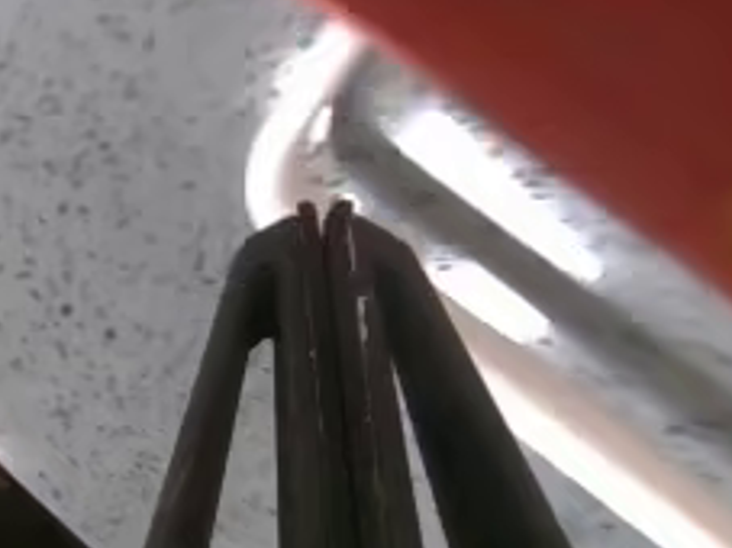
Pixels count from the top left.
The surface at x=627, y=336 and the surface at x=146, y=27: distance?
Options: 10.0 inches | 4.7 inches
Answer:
4.7 inches
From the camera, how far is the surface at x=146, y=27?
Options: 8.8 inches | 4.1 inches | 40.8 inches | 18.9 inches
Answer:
8.8 inches
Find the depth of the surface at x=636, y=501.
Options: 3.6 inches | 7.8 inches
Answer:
7.8 inches
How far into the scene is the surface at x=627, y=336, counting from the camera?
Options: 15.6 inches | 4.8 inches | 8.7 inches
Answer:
8.7 inches
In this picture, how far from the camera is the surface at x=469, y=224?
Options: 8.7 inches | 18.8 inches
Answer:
8.7 inches
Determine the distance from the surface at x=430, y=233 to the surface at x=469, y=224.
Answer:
0.3 inches
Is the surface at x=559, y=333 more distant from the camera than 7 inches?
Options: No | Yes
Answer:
Yes
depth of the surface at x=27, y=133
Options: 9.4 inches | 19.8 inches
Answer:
9.4 inches
